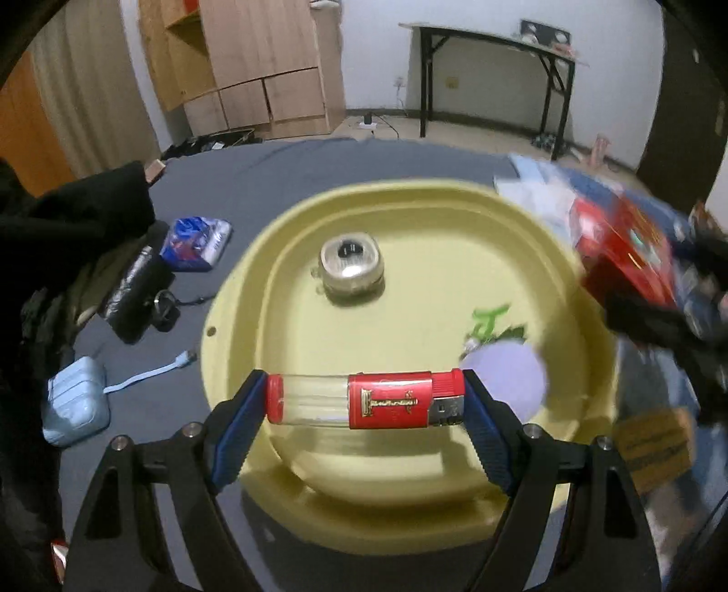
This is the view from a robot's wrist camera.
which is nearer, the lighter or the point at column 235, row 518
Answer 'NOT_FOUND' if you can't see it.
The lighter is in front.
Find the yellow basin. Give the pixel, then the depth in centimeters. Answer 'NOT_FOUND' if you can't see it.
column 455, row 510, 11 cm
